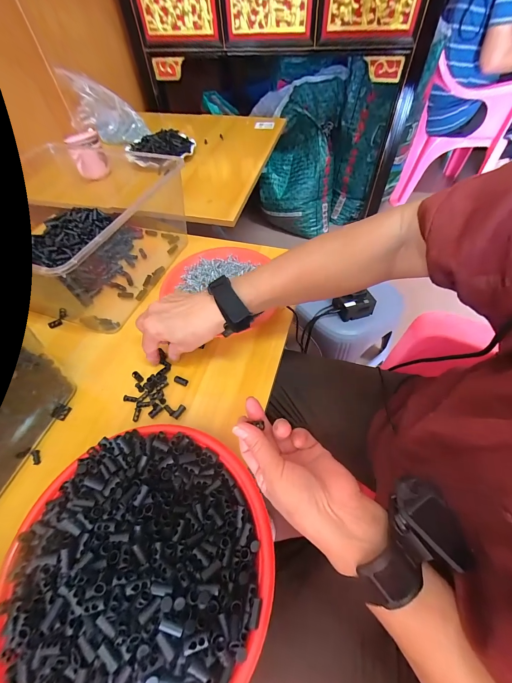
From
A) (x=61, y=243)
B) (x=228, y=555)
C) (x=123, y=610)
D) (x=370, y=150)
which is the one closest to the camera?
(x=123, y=610)

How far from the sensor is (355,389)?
0.480m

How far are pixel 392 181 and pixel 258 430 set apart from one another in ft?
4.707

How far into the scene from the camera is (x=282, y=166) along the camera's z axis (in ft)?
4.160

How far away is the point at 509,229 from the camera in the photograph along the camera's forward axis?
20.3cm

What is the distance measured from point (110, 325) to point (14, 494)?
9.34 inches

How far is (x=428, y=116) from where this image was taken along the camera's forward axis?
125.5 centimetres

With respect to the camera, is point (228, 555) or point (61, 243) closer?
point (228, 555)

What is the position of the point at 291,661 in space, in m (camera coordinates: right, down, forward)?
(0.036, 0.324, 0.285)

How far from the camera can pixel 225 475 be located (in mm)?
296

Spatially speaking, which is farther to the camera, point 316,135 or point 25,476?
point 316,135

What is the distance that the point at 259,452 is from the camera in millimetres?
253

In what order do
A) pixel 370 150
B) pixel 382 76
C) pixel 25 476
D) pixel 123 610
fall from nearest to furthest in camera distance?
pixel 123 610
pixel 25 476
pixel 382 76
pixel 370 150

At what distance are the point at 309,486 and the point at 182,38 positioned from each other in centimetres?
130.3

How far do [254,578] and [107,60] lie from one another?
152.3 cm

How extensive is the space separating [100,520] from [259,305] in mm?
254

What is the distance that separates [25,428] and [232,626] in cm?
30.6

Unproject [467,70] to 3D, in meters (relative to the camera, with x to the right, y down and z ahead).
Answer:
(0.821, -1.050, 1.092)

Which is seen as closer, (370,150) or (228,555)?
(228,555)

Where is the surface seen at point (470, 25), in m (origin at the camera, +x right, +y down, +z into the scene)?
(0.757, -1.113, 0.991)

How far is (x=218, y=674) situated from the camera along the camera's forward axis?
208mm

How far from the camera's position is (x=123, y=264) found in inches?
20.42

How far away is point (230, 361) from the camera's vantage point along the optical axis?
0.400m
